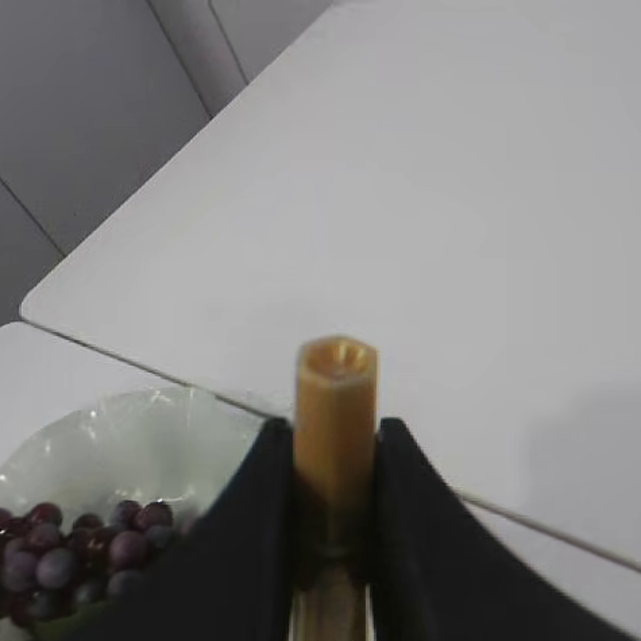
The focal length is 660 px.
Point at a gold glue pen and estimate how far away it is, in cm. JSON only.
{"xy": [336, 392], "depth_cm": 9.1}
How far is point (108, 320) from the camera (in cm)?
60.1
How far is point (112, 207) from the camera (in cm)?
117.8
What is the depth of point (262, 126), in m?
0.776
